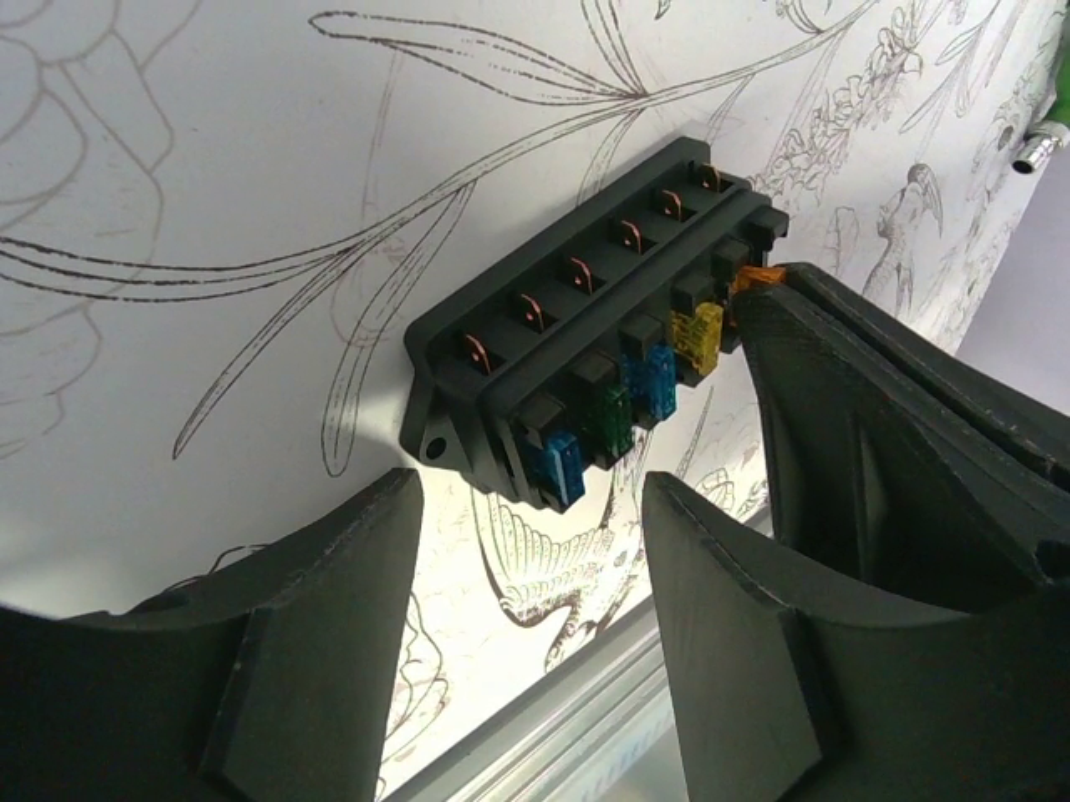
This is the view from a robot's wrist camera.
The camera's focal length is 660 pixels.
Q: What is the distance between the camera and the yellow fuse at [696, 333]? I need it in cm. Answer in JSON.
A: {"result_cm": 15.1}
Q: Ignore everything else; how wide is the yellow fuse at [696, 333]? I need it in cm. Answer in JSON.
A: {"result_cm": 1.0}
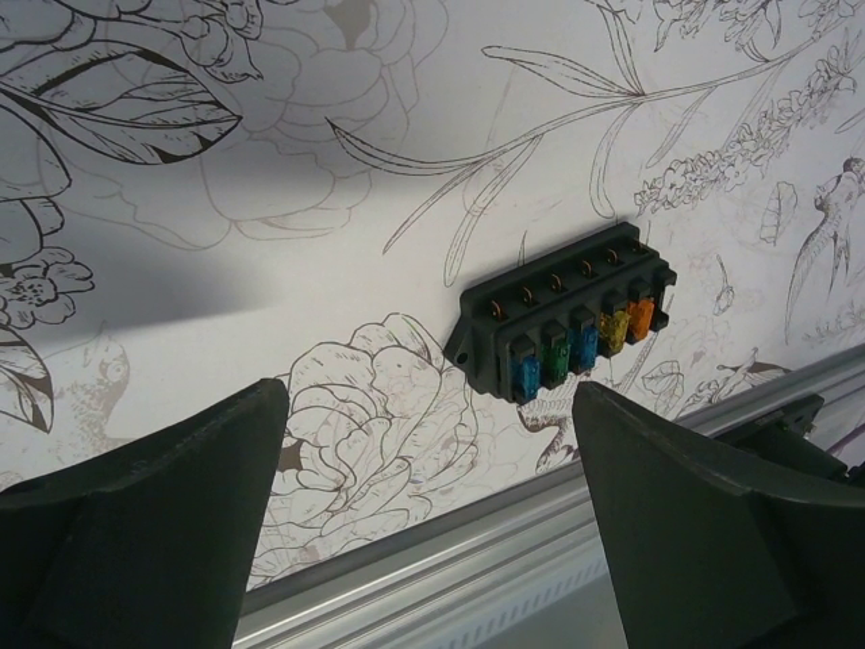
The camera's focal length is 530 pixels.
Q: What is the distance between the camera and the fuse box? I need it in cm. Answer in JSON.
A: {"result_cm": 20.6}
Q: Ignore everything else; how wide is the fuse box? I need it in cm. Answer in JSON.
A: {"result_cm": 5.1}
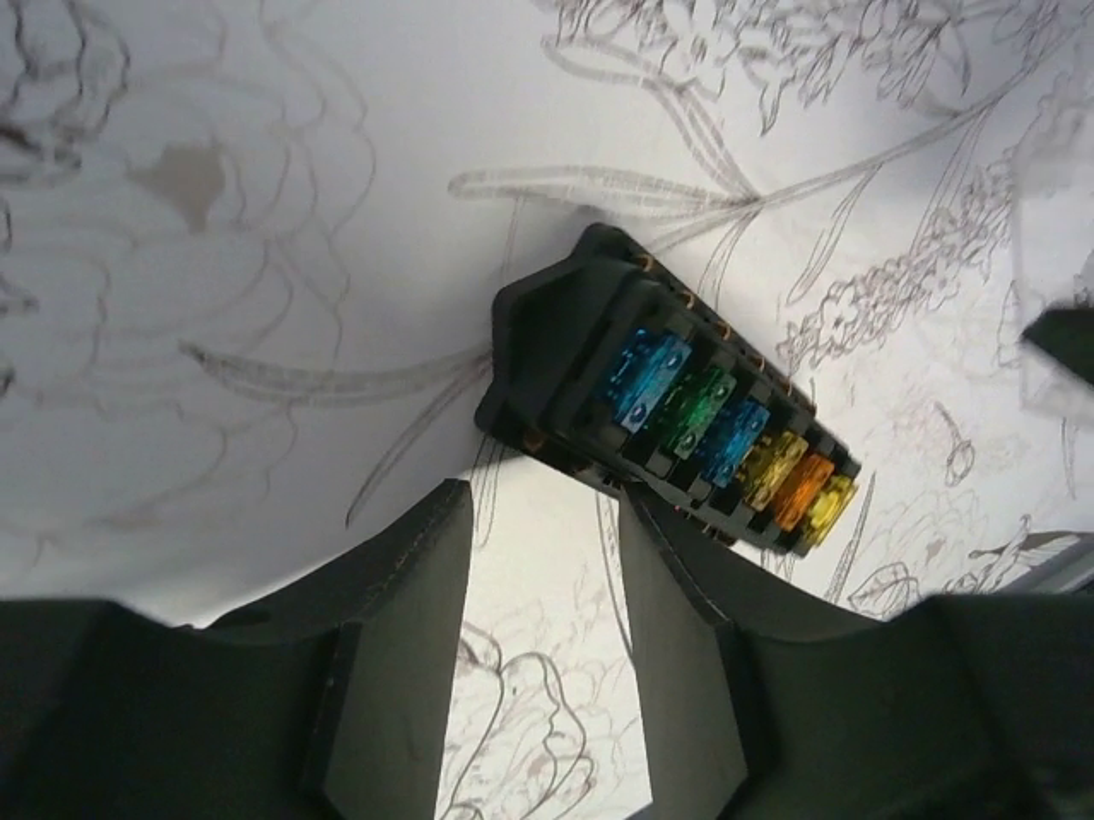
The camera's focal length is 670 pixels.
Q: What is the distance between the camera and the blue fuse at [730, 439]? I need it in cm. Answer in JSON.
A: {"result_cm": 14.1}
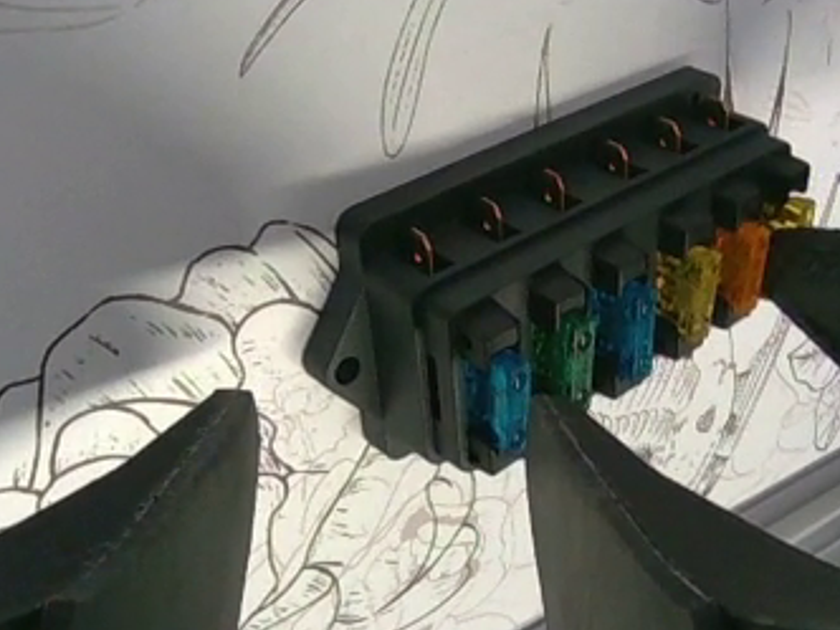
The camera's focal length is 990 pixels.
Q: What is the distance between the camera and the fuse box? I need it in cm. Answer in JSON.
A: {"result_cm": 16.8}
